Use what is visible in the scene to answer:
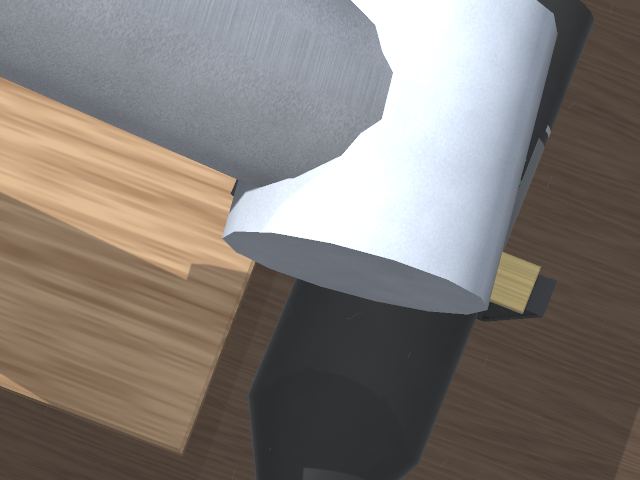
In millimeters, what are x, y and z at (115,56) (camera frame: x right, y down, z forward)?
(-58, -52, 556)

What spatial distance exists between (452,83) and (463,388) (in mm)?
1252

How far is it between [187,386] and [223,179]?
0.368 feet

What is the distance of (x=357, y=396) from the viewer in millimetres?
900

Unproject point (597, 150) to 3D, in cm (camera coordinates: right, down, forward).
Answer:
(26.5, -8.5, 188.4)

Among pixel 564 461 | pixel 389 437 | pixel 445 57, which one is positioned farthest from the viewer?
pixel 564 461

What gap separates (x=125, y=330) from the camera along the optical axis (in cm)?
103.9

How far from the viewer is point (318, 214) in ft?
1.957

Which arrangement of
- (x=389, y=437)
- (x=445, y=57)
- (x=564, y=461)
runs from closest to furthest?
(x=445, y=57) < (x=389, y=437) < (x=564, y=461)

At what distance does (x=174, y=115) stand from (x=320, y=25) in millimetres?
52

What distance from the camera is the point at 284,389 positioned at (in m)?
0.909

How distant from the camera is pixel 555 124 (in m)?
1.886

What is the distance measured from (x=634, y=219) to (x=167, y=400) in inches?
36.52

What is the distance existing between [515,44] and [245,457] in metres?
1.237

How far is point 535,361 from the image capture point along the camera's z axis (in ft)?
6.057

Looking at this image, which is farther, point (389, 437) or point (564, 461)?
point (564, 461)

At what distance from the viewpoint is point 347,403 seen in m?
0.899

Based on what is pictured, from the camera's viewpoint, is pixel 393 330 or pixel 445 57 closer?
pixel 445 57

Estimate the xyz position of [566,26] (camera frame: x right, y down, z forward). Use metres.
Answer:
(0.117, -0.102, 0.941)

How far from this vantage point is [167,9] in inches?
21.94

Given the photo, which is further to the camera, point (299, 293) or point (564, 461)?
point (564, 461)

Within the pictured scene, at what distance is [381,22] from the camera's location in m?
0.606

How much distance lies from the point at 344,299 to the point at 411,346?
0.123 feet
